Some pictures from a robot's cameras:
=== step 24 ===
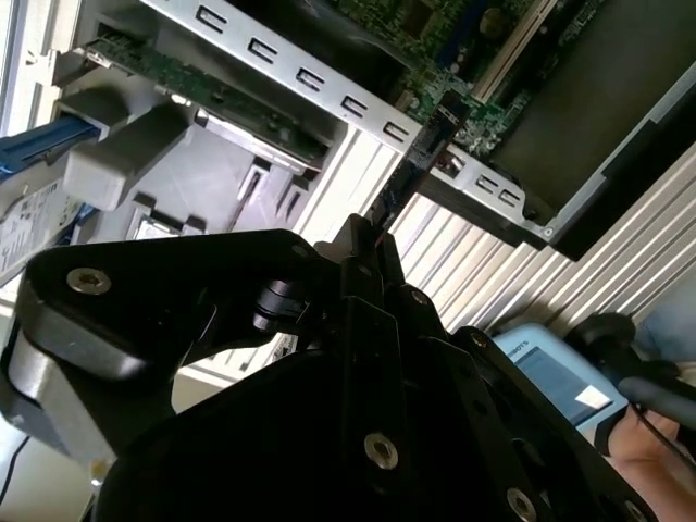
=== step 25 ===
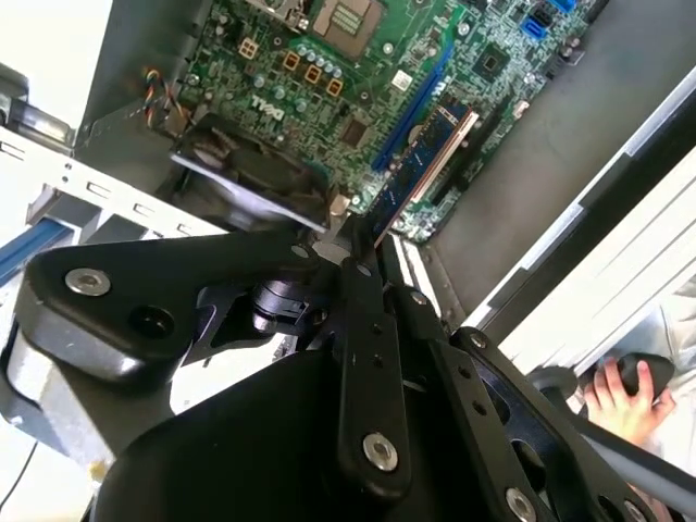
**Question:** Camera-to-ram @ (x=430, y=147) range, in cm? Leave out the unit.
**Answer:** 14.4

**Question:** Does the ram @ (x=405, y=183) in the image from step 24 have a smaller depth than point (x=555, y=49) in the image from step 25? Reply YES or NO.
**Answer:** YES

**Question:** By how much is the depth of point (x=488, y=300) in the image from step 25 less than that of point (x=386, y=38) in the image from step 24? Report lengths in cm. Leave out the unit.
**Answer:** 5.9

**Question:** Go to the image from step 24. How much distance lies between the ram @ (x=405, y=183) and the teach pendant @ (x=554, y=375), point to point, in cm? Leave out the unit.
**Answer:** 42.6

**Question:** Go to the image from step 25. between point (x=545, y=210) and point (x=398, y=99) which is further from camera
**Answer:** point (x=398, y=99)

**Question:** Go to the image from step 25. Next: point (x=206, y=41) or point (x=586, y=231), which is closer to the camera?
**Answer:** point (x=586, y=231)

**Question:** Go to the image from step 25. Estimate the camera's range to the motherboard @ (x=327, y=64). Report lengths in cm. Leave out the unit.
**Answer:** 31.6

